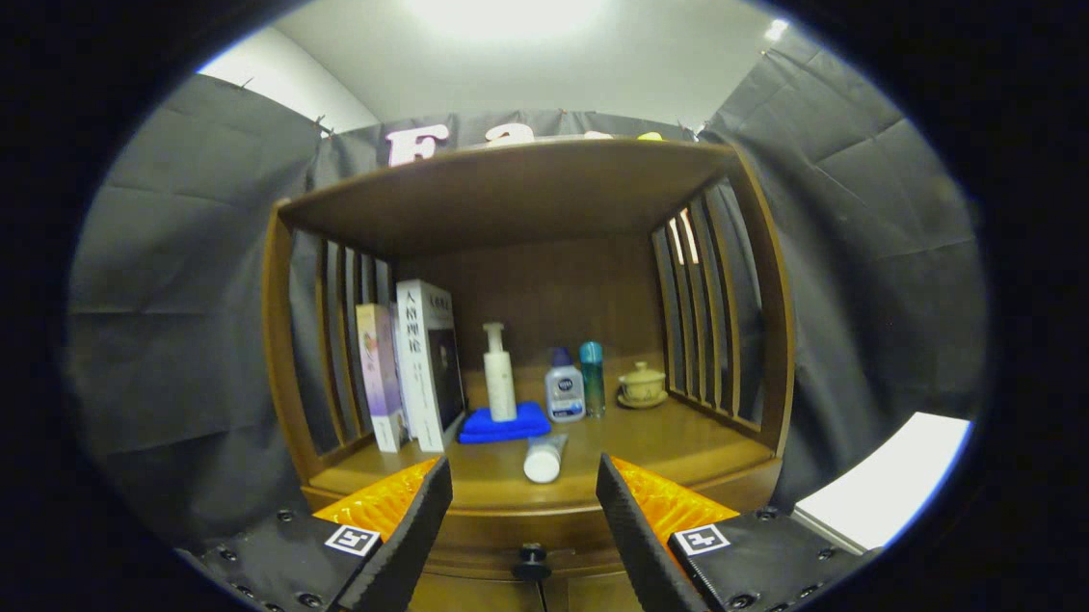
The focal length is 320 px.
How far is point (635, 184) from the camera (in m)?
0.334
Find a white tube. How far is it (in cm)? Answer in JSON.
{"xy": [543, 462], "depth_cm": 28.8}
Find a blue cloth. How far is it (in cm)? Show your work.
Location: (529, 426)
Edge pixels: (463, 427), (545, 417)
Span in pixels = √((545 - 463)² + (427 - 417)²) = 83 px
Actual span ≈ 12.3 cm
Distance = focal length · actual span / span in pixels = 320 · 12.3 / 83 = 47.4 cm
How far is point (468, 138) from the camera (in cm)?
102.8
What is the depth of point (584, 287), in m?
0.590
